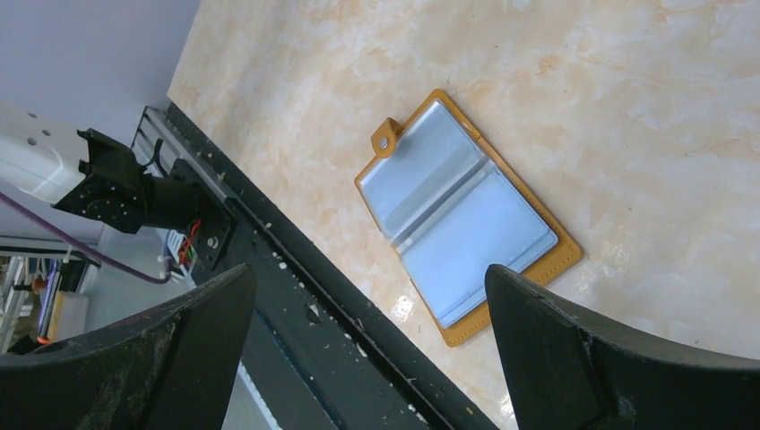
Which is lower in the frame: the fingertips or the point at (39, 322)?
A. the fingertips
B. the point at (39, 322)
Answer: B.
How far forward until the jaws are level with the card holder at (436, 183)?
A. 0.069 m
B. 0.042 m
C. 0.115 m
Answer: C.
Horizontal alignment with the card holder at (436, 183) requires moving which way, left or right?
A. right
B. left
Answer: A.
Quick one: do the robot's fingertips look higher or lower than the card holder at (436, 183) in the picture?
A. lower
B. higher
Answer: A.
